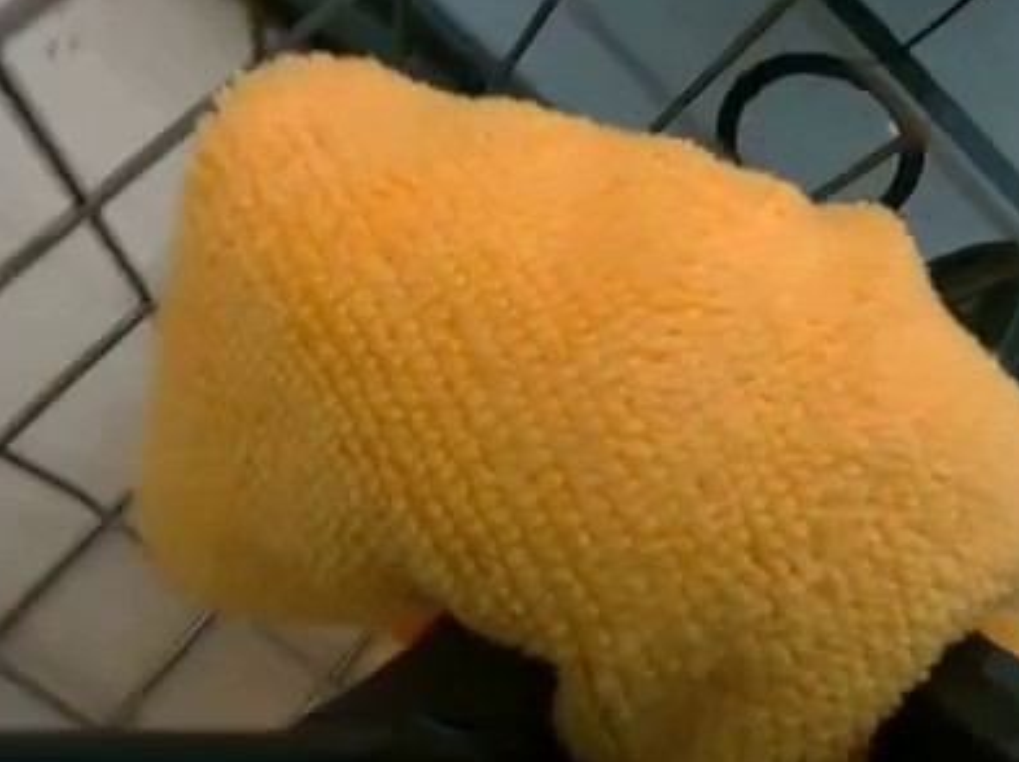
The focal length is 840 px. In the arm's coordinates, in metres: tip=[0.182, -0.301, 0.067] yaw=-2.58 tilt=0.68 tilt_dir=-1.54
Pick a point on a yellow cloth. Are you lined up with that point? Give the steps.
Yellow cloth: pixel (584, 400)
Spot straight below the gripper: (686, 559)
Error right in the image ≈ -0.027 m
Error up in the image ≈ 0.011 m
Image right, in the arm's axes = (cos(yaw), sin(yaw)) = (cos(-2.58), sin(-2.58)) = (-0.846, -0.533)
Image up, in the arm's axes = (-sin(yaw), cos(yaw)) = (0.533, -0.846)
Move = error right × image right + error up × image up = -0.027 × (-0.846, -0.533) + 0.011 × (0.533, -0.846) = (0.029, 0.005) m
Goal = tip + move = (0.182, -0.301) + (0.029, 0.005) = (0.211, -0.296) m
Distance to move = √(0.029² + 0.005²) = 0.029 m
Lined up (within 0.02 m)? 0.029 ≥ 0.02, so no
